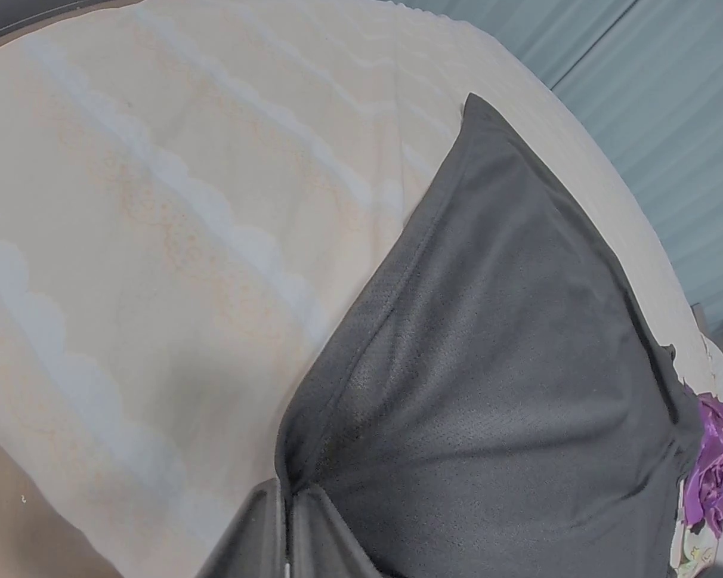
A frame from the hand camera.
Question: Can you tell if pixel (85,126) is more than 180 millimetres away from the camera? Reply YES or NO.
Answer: NO

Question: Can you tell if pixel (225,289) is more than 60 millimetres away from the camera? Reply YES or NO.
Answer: YES

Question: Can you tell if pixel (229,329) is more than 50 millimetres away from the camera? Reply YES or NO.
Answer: YES

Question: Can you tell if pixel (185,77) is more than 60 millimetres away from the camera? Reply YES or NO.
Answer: YES

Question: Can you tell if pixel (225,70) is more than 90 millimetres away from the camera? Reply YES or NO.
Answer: YES

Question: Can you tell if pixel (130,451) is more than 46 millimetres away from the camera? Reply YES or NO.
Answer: YES

